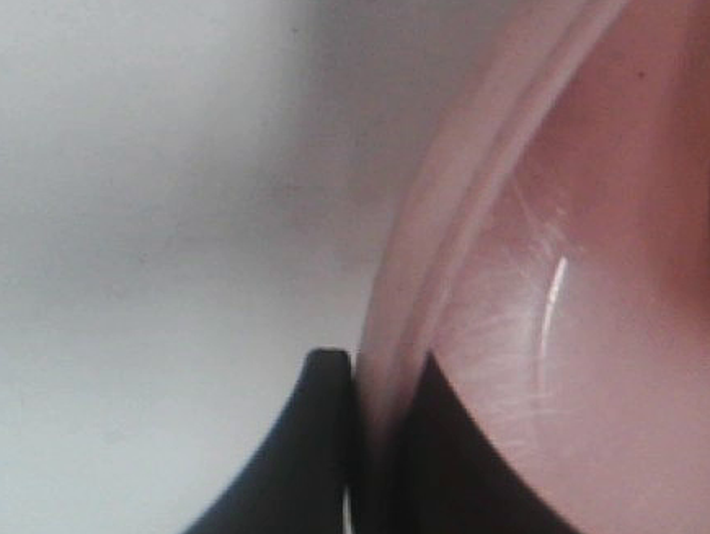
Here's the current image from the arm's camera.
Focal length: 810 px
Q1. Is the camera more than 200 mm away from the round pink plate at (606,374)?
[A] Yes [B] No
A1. B

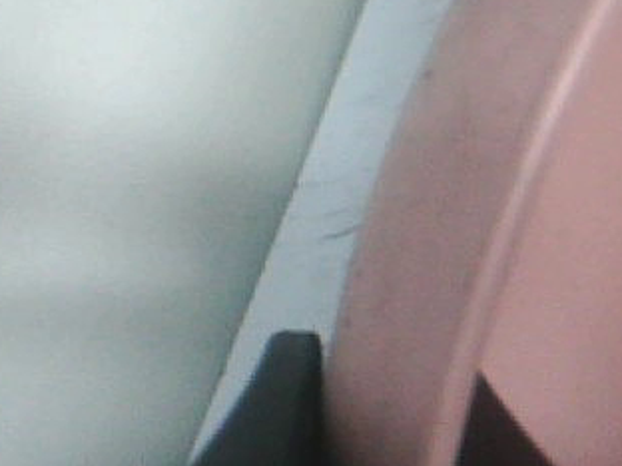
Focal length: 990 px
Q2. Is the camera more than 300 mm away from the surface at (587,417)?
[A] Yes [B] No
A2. B

